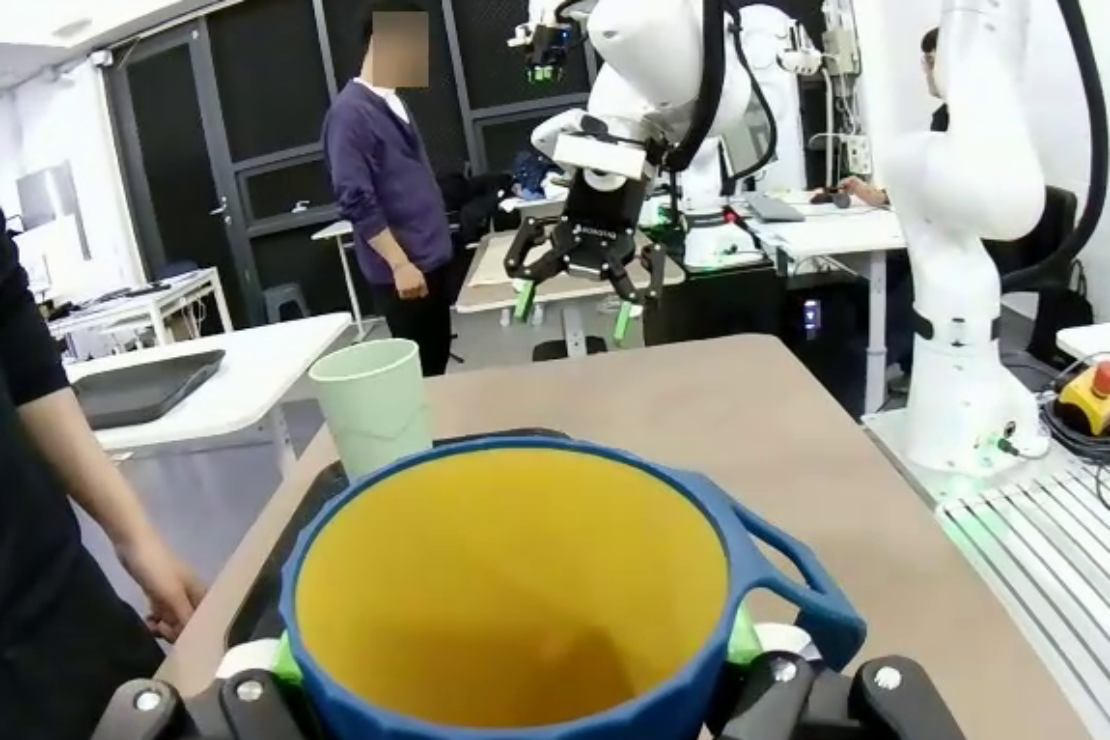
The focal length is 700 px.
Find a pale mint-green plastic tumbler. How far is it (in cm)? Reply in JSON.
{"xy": [367, 385], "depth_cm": 49.5}
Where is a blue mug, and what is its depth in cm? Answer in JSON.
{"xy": [512, 607], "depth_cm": 14.1}
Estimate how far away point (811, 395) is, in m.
0.711
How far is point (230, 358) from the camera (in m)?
1.266
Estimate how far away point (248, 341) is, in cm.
136.7
